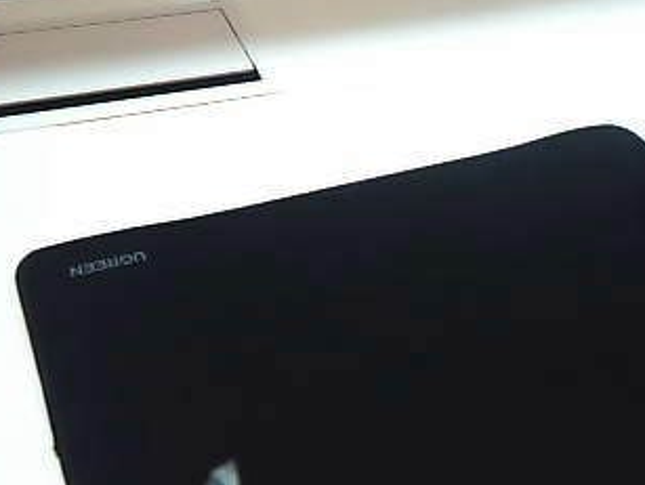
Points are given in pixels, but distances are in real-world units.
Prompt: Give an estimate of the distance between the spot at (154,232) and the spot at (393,173). No need to be exact.
Response: 14 cm

Prompt: Give an estimate of the distance between the spot at (467,129) and the spot at (1,175). No need to be exact.
Response: 27 cm

Prompt: Give an estimate of the distance between the spot at (238,95) and the spot at (391,82). No need to be exact.
Response: 10 cm

